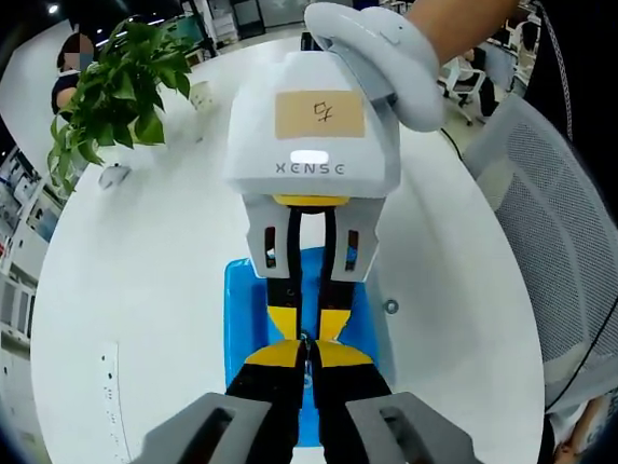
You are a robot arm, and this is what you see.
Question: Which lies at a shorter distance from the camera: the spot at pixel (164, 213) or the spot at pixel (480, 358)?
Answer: The spot at pixel (480, 358)

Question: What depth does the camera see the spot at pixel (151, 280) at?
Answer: Approximately 26.5 centimetres

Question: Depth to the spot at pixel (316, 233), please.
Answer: Approximately 27.1 centimetres

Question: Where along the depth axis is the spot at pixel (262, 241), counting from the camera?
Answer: Approximately 14.0 centimetres

